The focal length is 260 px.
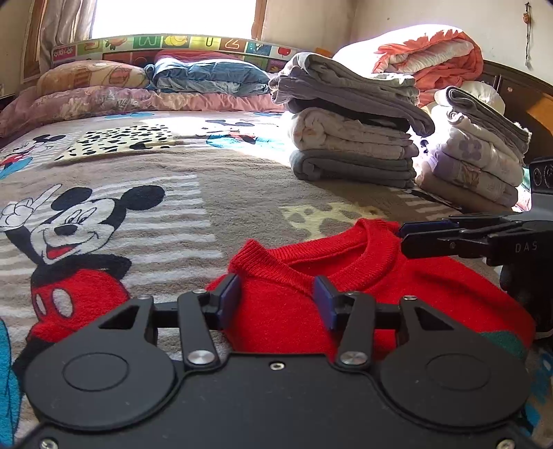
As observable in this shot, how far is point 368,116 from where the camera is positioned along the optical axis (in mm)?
379

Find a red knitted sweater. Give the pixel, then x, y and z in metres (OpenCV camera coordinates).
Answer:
(397, 286), at (0.085, 0.045, 0.165)

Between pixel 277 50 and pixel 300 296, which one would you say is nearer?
pixel 300 296

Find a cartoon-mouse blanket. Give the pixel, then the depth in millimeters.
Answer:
(194, 193), 288 millimeters

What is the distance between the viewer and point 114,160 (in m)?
0.360

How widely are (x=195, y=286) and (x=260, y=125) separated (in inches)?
26.76

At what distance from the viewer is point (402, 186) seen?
428 mm

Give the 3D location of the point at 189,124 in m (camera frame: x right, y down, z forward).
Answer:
(-0.252, -0.279, 0.665)

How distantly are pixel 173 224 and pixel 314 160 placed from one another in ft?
0.739

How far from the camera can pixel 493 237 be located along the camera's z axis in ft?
0.388

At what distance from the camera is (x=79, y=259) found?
0.161m

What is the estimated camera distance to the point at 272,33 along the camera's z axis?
132.7cm

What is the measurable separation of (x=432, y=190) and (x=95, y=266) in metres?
0.526

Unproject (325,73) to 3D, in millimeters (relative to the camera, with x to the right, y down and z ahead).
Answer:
(65, -206, 308)

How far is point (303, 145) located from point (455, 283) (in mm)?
280

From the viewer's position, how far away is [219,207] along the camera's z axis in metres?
0.270

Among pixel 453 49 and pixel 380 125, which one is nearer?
pixel 380 125

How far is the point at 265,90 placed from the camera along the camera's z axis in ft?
3.517

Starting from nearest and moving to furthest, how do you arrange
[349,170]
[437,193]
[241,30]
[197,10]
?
[349,170]
[437,193]
[197,10]
[241,30]
